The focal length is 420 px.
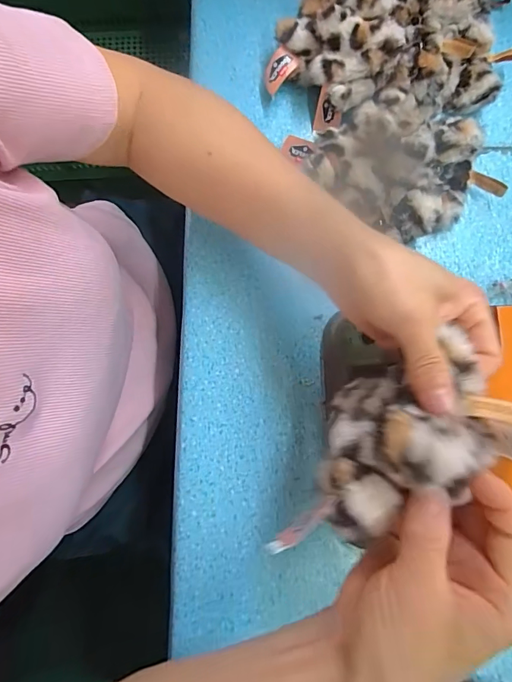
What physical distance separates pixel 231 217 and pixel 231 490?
0.649 feet

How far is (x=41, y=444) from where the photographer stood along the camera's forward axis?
0.26 meters

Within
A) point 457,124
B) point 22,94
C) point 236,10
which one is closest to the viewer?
point 22,94

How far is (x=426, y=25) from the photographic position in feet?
0.91

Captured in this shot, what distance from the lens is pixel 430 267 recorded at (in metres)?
0.22

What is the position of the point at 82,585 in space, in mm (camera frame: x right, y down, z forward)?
(-185, 253, 523)

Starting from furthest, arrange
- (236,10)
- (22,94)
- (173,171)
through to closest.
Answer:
(236,10)
(173,171)
(22,94)

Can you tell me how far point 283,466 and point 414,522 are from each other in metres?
0.14

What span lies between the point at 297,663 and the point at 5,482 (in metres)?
0.17

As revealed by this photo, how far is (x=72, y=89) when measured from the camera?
0.21 meters

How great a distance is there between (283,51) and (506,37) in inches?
8.46

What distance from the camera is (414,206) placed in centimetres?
29.3

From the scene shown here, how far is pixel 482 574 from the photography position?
0.21m

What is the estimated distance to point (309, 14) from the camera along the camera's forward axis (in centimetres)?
30.2

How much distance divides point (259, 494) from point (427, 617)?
0.501ft

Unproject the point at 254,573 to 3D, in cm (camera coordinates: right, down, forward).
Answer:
(0.1, 15.5, 32.8)

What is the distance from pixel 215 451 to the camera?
1.092ft

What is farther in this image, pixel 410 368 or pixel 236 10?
pixel 236 10

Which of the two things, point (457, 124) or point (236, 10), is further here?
point (236, 10)

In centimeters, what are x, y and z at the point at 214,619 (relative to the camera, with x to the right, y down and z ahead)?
(-2.6, 18.3, 32.9)

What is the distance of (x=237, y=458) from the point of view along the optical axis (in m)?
0.33

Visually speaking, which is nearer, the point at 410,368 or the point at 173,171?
the point at 410,368
